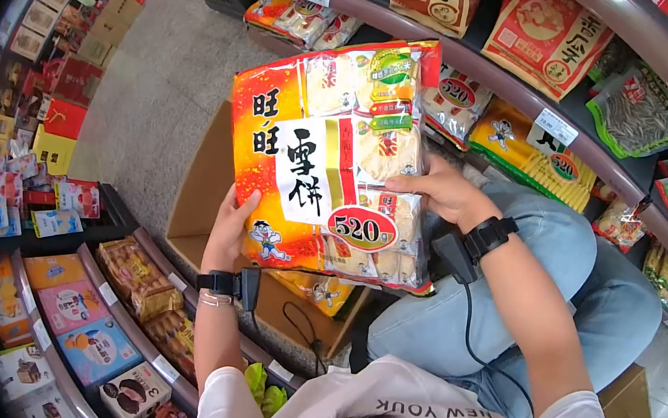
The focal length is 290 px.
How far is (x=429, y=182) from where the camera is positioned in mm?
339

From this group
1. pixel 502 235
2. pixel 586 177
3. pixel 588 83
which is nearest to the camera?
pixel 502 235

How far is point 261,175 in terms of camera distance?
44.2 cm

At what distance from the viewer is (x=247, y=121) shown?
0.43 metres

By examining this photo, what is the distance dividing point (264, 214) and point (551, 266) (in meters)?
0.43

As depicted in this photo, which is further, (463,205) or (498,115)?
(498,115)

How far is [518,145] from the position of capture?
610 mm

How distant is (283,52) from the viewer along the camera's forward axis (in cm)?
94.2

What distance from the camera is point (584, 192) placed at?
0.56 metres

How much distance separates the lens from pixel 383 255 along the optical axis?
1.366 ft

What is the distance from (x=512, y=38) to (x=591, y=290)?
1.565 feet

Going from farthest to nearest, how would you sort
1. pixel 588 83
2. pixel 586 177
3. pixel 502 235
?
pixel 586 177, pixel 588 83, pixel 502 235

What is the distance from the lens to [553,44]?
0.29 metres

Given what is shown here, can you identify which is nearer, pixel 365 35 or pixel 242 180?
pixel 242 180

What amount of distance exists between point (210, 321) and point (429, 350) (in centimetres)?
32.5

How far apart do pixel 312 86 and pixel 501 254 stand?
1.057ft

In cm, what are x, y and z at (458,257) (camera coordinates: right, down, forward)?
(14.7, 5.9, 32.3)

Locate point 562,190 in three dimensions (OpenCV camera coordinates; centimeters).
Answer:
(57.9, -4.8, 57.4)

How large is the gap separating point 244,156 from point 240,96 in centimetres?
9.5

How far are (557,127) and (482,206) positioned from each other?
0.24 meters

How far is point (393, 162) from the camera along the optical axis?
344 mm

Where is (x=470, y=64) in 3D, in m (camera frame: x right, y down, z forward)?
(0.228, -0.260, 0.426)

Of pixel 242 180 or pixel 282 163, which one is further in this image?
pixel 242 180
